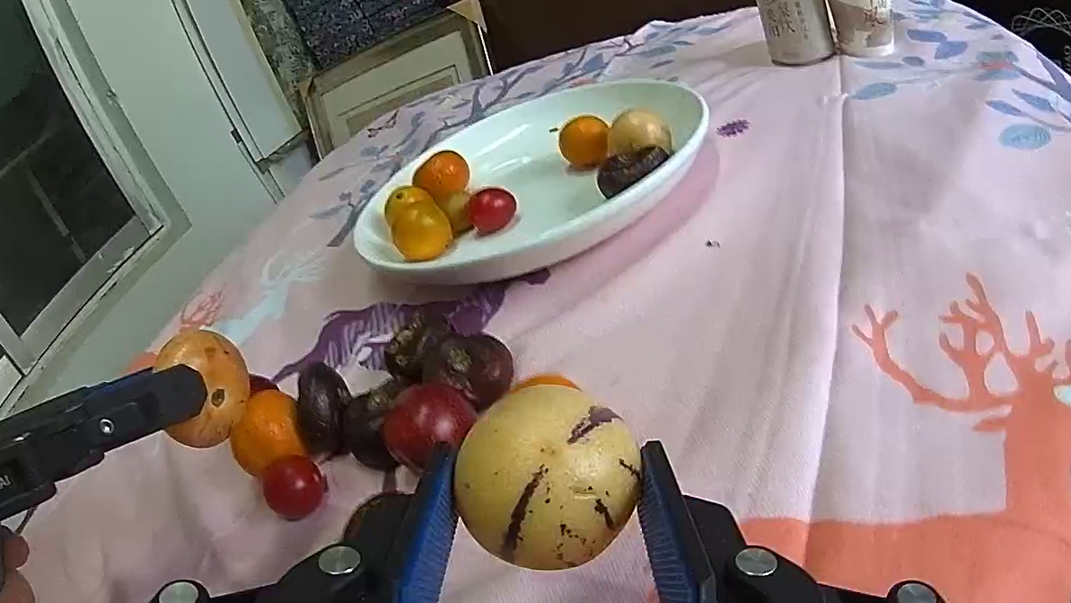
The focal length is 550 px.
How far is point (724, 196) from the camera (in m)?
0.30
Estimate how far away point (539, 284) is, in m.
0.30
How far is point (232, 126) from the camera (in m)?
1.34
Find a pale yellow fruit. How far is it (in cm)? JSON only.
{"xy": [548, 468], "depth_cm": 10.3}
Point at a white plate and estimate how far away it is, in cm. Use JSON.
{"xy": [509, 148], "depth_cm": 45.4}
